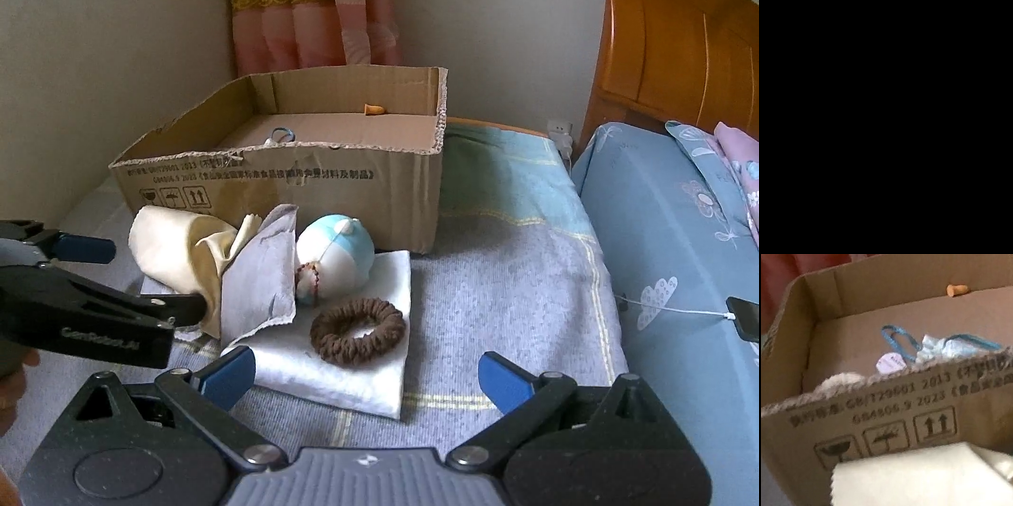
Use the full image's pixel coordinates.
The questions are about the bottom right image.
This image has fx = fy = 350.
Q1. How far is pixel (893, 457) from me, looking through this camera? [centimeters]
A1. 16.2

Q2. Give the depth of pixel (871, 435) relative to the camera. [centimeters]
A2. 16.3

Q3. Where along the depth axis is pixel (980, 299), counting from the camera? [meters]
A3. 0.370

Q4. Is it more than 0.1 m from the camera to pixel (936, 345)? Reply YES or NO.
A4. YES

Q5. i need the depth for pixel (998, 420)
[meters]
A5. 0.170

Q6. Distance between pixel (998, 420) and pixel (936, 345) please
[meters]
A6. 0.086

